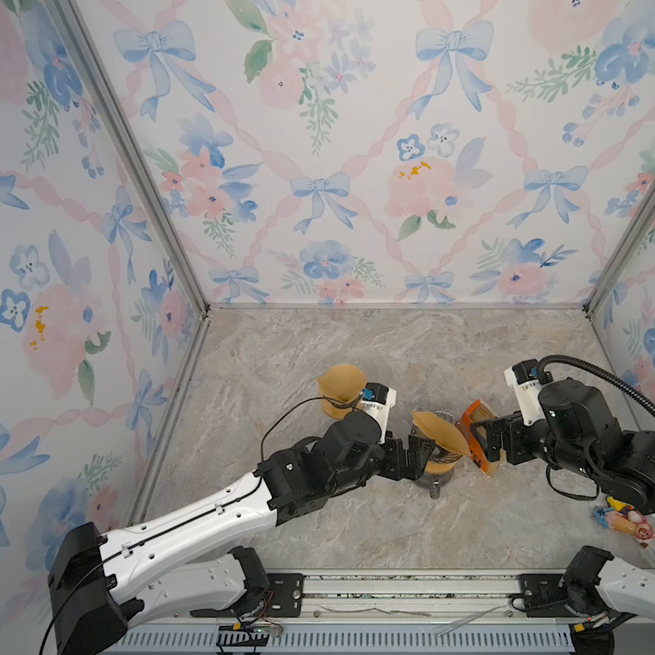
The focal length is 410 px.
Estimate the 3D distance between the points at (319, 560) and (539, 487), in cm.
49.6
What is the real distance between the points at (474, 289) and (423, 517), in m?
0.698
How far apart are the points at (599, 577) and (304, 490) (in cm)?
49.2
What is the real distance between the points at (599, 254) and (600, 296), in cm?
14.1
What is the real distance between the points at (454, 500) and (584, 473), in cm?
41.5
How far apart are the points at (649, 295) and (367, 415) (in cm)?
89.0
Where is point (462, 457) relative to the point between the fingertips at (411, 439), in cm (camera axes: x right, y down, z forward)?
9.6, 4.2, 3.2
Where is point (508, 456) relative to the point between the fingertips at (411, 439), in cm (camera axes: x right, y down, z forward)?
13.0, -0.3, -12.7
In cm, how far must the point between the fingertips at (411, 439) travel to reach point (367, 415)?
18.8
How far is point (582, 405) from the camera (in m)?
0.472
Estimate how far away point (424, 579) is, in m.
0.790
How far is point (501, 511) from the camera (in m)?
0.863
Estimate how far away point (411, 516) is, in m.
0.856
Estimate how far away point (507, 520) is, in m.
0.851
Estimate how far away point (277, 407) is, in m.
1.020
